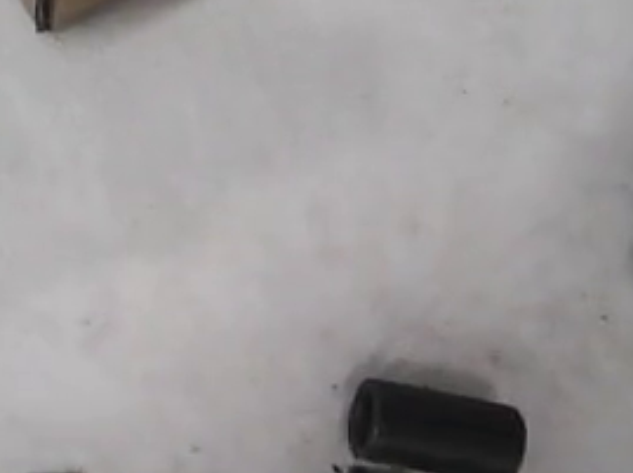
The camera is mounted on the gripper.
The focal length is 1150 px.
**Can you tell how far the loose sleeve near (436, 431) is from the camera?
1. 154 millimetres 2. 252 millimetres 3. 411 millimetres 4. 94 millimetres**
2

**Can you tell how far the surface at (27, 391) is from the camera?
1. 1008 millimetres 2. 242 millimetres 3. 626 millimetres 4. 389 millimetres**
2

**Can you tell how far the surface at (109, 97) is from the camera?
1. 253 millimetres 2. 545 millimetres**
1

**Can you tell how far the surface at (507, 271) is from the camera?
1. 276 millimetres 2. 529 millimetres**
1

**Can you tell how far the surface at (57, 382) is from the camera?
1. 127 millimetres 2. 244 millimetres**
2

**Can you tell how far the surface at (587, 27) is from the camera?
1. 108 millimetres 2. 176 millimetres 3. 287 millimetres**
3

